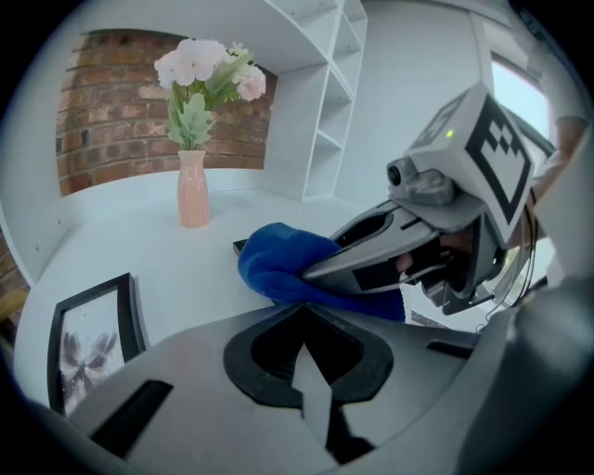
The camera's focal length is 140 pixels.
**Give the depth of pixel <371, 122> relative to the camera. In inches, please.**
28.1

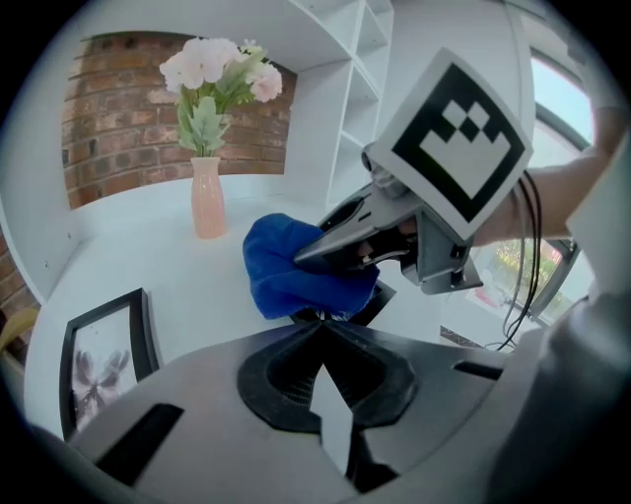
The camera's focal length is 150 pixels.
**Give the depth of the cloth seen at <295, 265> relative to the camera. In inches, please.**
5.8

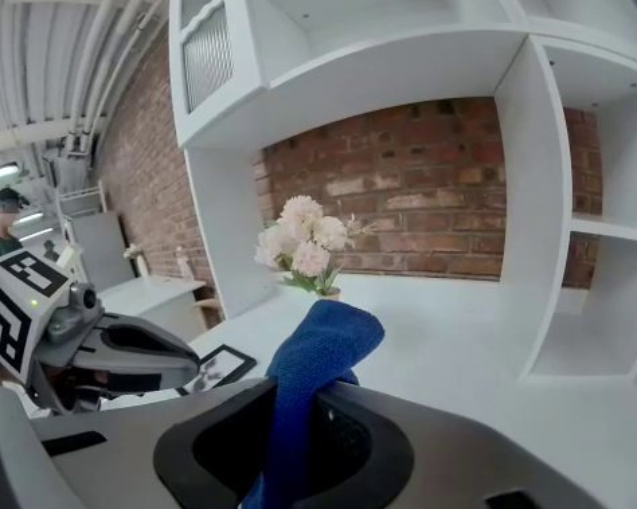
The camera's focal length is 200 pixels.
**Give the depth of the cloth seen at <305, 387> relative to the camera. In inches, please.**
3.2

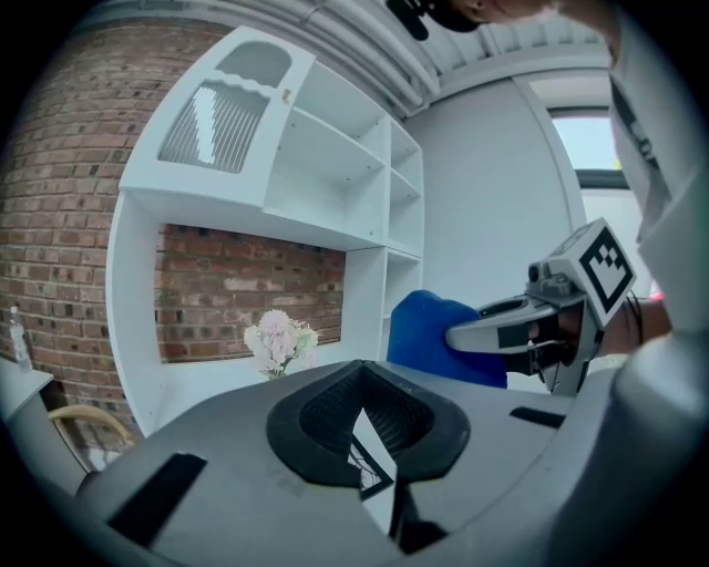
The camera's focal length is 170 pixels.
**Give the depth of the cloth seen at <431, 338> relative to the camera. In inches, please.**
6.0

